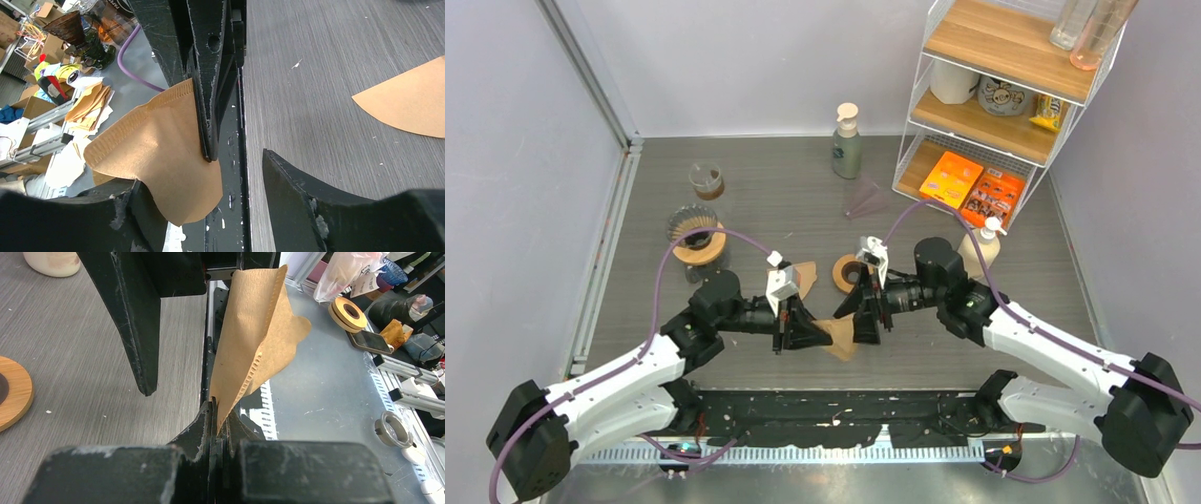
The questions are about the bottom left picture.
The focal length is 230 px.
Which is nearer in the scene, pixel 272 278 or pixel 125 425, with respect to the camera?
pixel 272 278

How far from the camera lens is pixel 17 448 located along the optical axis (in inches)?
9.59

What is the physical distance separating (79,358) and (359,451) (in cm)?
37.0

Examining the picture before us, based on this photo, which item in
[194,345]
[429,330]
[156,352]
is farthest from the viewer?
[429,330]

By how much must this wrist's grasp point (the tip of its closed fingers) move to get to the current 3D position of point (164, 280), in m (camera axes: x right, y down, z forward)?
(-0.037, -0.086, 0.007)

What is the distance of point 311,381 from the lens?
501 millimetres

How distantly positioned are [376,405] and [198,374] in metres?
0.455

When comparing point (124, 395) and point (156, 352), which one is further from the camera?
point (124, 395)

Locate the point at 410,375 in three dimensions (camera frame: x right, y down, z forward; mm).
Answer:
(567, -9, 678)

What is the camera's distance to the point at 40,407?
27.3cm

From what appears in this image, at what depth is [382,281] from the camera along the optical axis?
0.654m

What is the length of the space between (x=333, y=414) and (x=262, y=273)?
1.456ft

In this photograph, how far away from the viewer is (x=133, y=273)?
0.124m

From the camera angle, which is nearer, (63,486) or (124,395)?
(63,486)

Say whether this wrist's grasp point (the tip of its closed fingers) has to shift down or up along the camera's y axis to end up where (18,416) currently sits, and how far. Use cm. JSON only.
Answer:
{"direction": "down", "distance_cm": 2.2}

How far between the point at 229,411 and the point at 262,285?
63 millimetres

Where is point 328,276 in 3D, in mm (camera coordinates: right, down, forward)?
(322, -312, 686)

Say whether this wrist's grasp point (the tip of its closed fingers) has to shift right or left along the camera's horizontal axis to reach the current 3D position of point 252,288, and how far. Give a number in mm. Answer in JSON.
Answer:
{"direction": "right", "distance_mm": 17}

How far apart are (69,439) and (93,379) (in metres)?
0.087

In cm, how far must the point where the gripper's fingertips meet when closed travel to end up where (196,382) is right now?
23.7

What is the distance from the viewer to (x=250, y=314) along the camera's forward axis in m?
0.107

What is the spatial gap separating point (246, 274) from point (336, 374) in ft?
1.714

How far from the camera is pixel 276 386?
17.68 inches

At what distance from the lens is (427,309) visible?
2598mm

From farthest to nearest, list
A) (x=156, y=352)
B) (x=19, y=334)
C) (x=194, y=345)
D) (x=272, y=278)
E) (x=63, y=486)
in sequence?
(x=194, y=345) → (x=19, y=334) → (x=156, y=352) → (x=272, y=278) → (x=63, y=486)

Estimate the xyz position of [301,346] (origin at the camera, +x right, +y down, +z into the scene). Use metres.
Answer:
(0.196, -0.079, 0.558)

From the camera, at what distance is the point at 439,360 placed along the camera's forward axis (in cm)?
288.4
